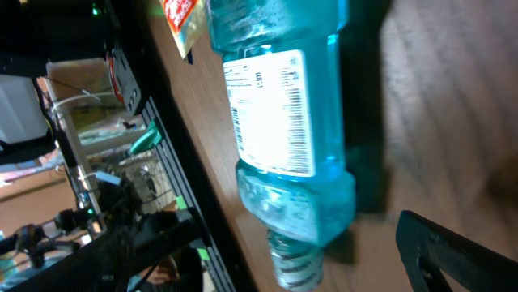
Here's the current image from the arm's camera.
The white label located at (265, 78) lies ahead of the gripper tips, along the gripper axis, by 1.8 inches.
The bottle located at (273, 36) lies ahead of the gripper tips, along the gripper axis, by 1.7 inches.
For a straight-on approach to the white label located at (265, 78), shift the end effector 0.1 inches to the right and 2.0 inches up.
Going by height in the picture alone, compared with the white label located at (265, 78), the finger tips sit lower.
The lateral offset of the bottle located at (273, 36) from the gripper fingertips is 0.3 inches to the right.
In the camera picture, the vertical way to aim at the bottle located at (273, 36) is up.
